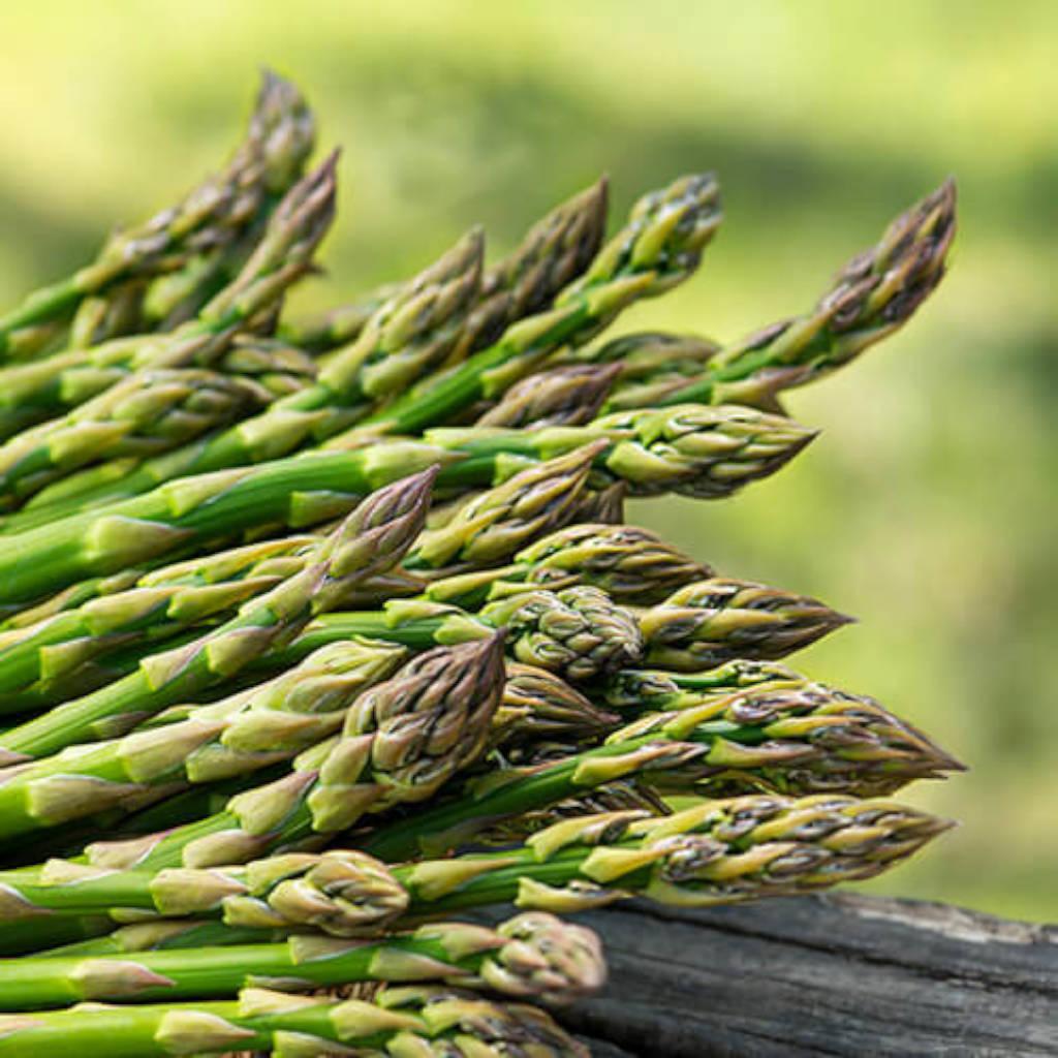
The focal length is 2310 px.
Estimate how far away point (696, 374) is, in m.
0.484
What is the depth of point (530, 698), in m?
0.393
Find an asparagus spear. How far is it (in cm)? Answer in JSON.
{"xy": [701, 759], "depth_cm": 39.2}
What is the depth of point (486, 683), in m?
0.363
